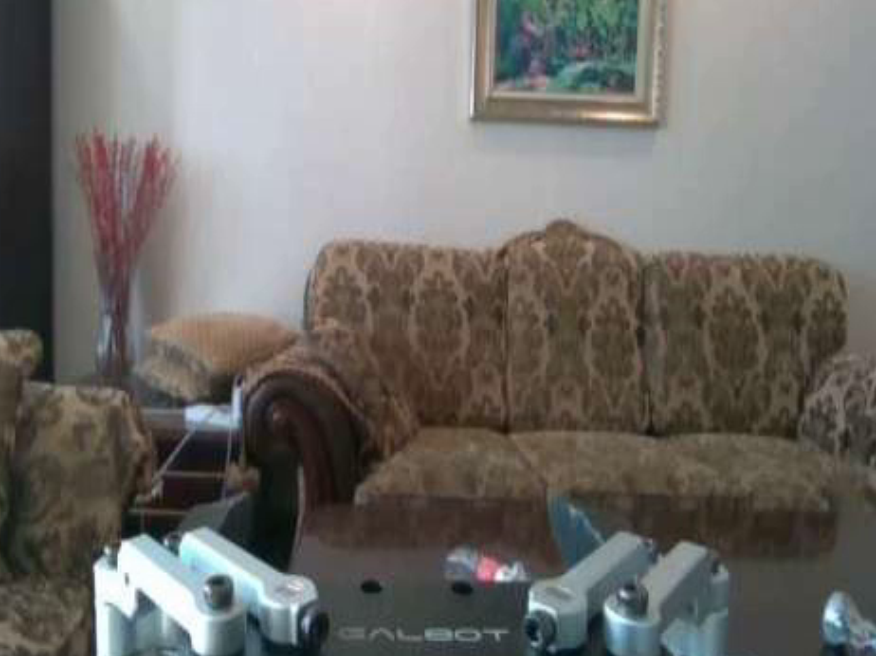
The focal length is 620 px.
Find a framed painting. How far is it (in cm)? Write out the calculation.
Pixel: (567, 16)
Opposite edges: (475, 14), (665, 20)
Span in pixels = √((665 - 475)² + (20 - 14)²) = 190 px
True span ≈ 81.4 cm
Depth = focal length × true span / span in pixels = 620 × 81.4 / 190 = 265.6 cm
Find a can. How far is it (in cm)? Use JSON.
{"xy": [875, 643], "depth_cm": 80.4}
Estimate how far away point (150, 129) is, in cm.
269.8
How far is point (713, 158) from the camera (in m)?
2.67
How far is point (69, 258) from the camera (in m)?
2.72
